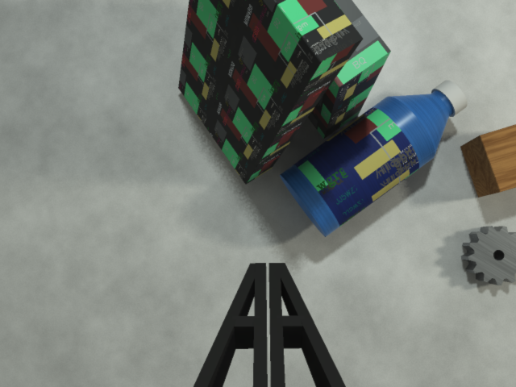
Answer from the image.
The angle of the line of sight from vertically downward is 7 degrees.
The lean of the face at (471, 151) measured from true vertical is 0 degrees.
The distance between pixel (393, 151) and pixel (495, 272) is 0.14 meters.
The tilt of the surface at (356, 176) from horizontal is 14 degrees.
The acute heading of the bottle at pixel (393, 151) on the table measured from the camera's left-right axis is 36 degrees.
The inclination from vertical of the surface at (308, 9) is 71 degrees.
